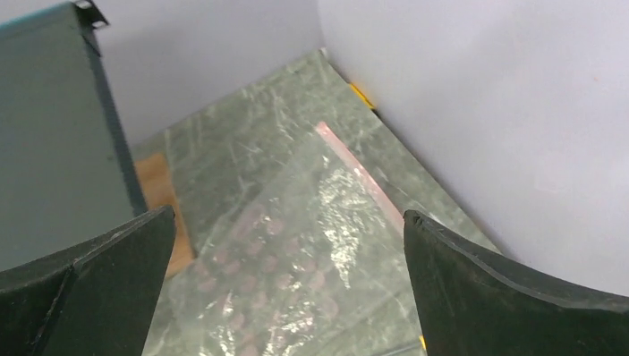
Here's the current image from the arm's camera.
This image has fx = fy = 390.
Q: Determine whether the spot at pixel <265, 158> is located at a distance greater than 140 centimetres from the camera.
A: No
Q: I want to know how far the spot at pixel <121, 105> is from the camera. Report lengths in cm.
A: 62.4 centimetres
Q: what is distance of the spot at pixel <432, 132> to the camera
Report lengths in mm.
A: 558 millimetres
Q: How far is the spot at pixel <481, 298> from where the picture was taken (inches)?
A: 3.3 inches
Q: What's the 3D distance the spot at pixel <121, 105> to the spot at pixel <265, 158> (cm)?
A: 25.3 centimetres
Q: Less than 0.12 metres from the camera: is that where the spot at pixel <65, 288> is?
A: Yes
